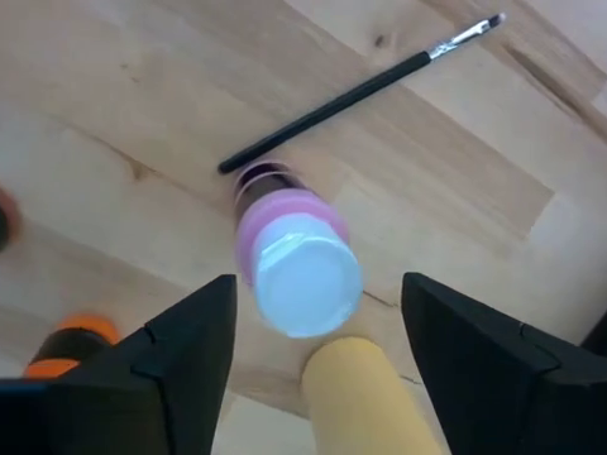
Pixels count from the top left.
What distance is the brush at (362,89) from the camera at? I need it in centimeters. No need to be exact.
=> 18
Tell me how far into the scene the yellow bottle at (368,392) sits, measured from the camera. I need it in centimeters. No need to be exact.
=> 19
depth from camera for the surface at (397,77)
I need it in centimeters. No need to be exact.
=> 18
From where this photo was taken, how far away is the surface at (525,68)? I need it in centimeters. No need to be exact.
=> 20
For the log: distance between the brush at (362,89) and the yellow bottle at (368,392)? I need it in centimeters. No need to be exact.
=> 14
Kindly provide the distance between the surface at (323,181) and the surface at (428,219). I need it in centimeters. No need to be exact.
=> 6
